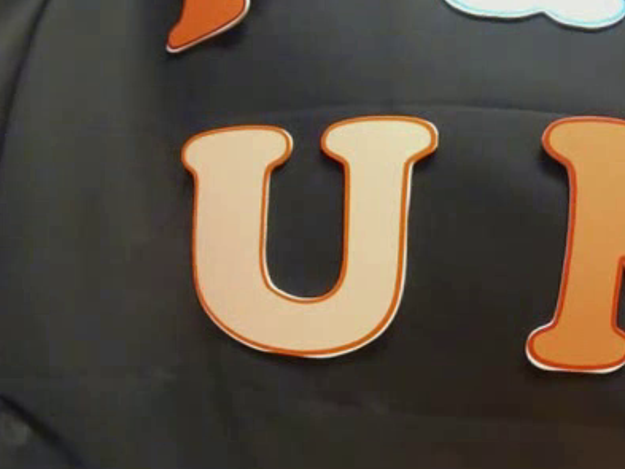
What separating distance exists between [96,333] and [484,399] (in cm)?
51.5

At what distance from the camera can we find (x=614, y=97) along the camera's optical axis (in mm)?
486

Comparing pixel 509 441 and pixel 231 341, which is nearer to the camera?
pixel 509 441

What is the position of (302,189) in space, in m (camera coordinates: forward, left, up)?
(0.622, 0.013, 0.062)

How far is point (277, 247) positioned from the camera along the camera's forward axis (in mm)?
629

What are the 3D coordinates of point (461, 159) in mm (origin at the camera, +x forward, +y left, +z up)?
(546, -161, 99)

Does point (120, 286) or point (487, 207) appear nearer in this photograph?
point (487, 207)

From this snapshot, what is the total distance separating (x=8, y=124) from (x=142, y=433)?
0.552 meters

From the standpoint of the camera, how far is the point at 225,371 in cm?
64.6

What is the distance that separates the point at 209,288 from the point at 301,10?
1.457 ft

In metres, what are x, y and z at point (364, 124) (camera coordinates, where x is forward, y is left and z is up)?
(0.591, -0.057, 0.149)

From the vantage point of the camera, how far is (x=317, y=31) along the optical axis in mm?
633

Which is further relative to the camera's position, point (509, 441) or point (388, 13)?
point (388, 13)

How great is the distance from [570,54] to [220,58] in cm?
45.7

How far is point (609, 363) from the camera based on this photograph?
0.465 meters

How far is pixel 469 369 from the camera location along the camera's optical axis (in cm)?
52.9

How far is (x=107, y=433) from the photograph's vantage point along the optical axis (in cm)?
61.6

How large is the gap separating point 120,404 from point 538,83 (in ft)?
2.292

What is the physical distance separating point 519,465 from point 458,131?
45.2 centimetres

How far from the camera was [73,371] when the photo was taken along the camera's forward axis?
625 mm

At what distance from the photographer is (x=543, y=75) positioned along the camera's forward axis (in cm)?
52.2
